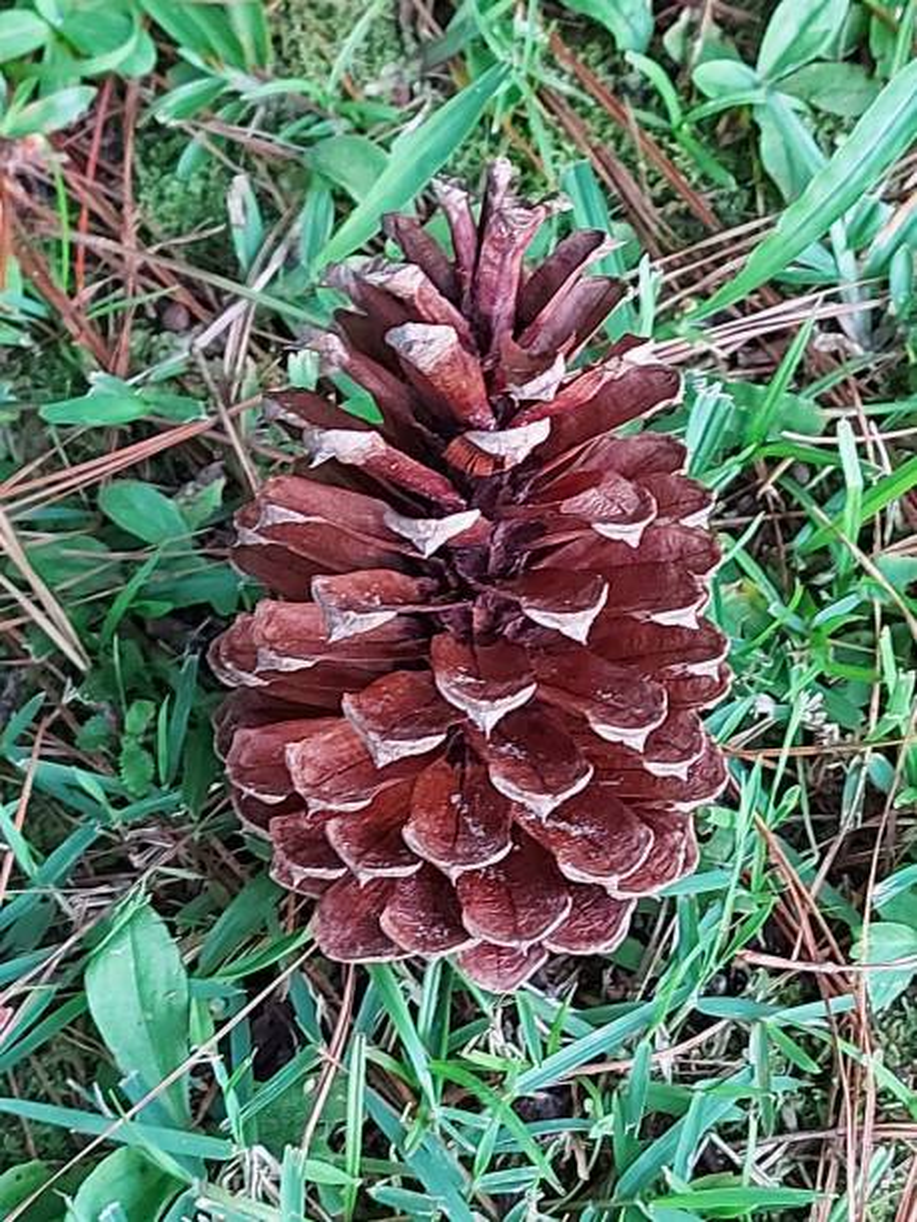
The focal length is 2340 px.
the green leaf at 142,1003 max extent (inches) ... 1.7
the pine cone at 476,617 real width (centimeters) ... 8.6
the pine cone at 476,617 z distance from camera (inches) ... 16.6
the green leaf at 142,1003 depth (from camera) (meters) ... 0.446
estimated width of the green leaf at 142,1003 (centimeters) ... 1.9
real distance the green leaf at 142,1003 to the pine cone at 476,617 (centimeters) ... 10.0
